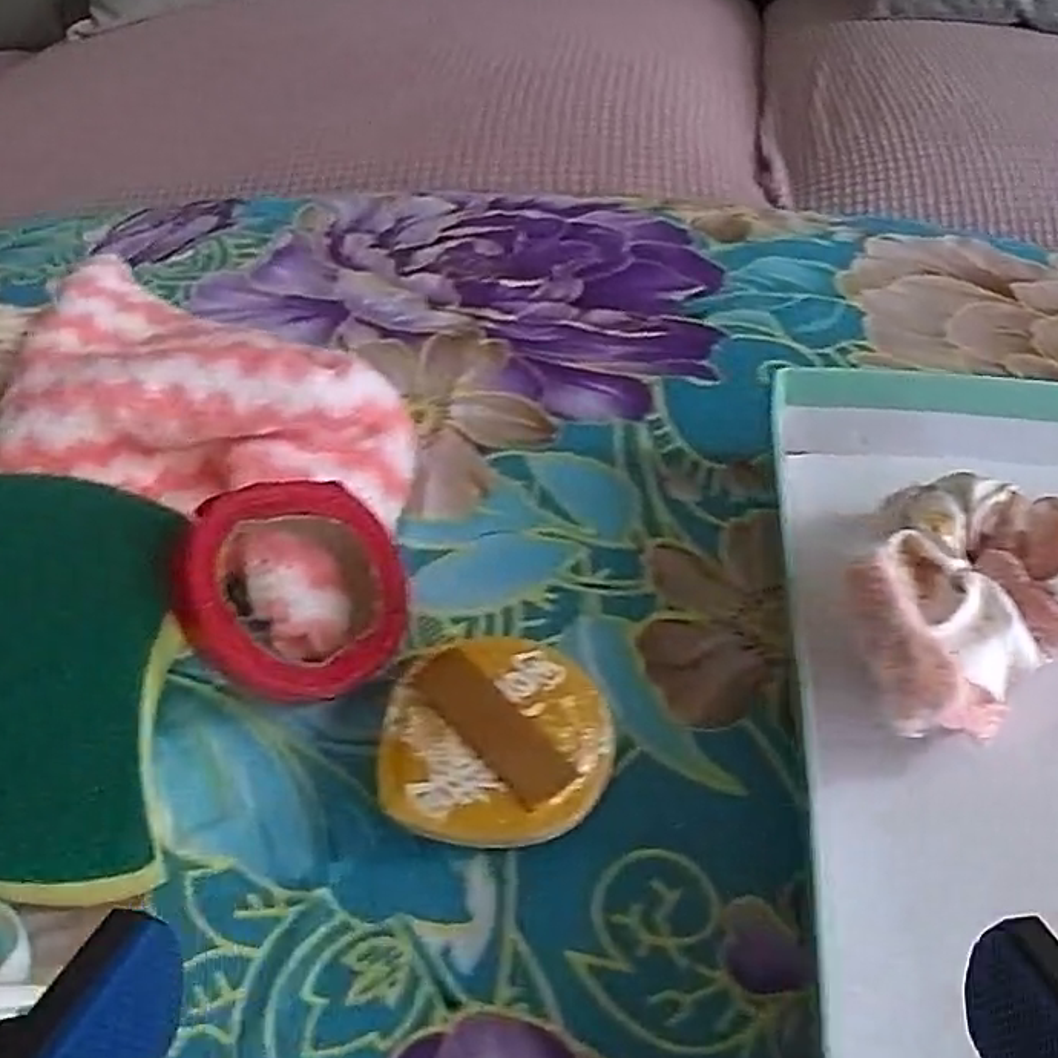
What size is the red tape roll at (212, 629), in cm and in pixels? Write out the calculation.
Real size ≈ 5.1 cm
Edges: (290, 482), (290, 701)
Size in pixels = 701 - 482 = 219 px
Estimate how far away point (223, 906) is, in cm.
19.4
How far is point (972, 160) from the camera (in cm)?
42.0
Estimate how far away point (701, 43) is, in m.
0.559
